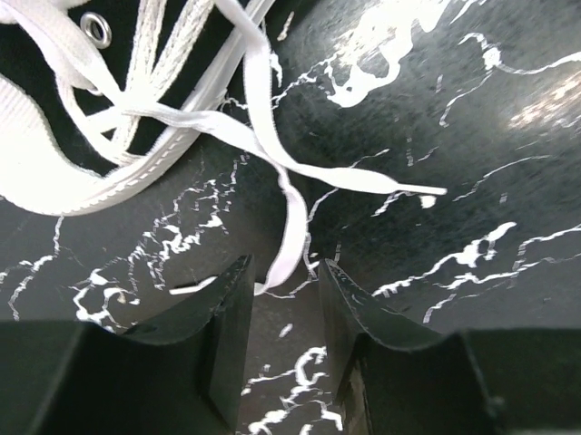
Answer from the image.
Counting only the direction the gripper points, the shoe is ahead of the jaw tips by 1.5 centimeters.
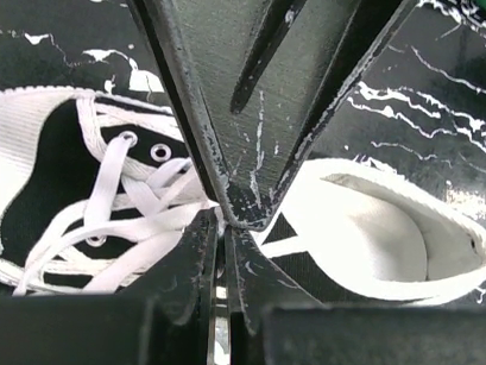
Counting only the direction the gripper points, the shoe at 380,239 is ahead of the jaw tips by 3.9 centimeters.
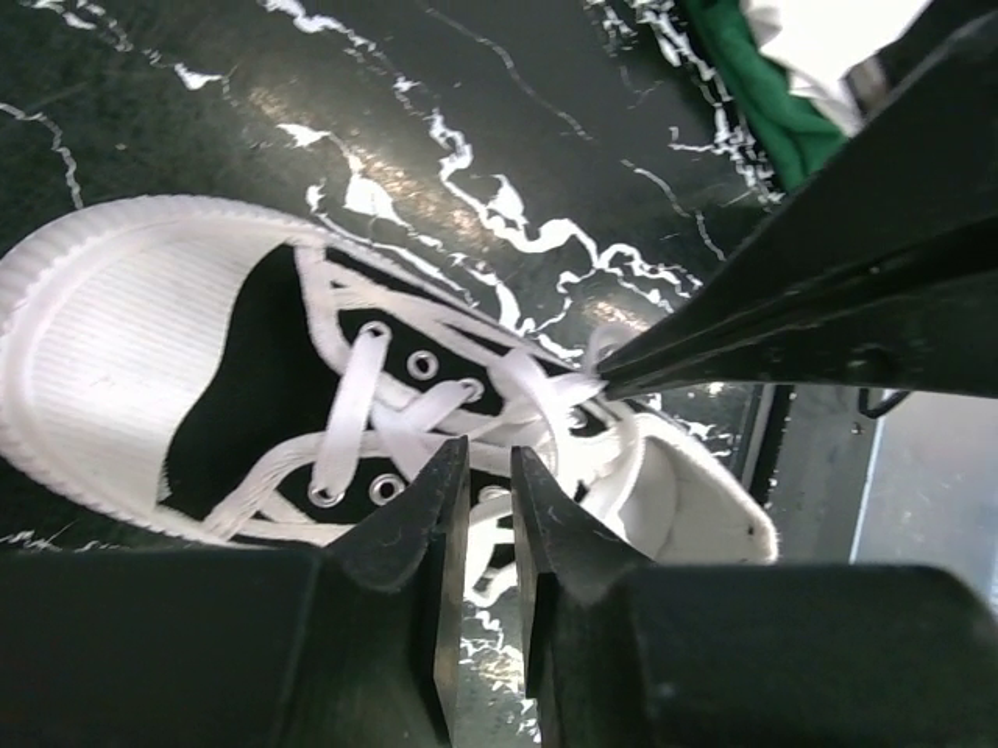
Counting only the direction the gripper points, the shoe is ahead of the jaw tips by 1.8 centimeters.
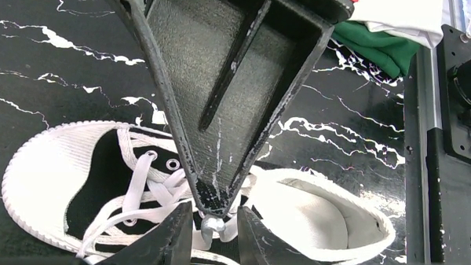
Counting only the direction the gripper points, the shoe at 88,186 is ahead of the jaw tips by 3.4 centimeters.
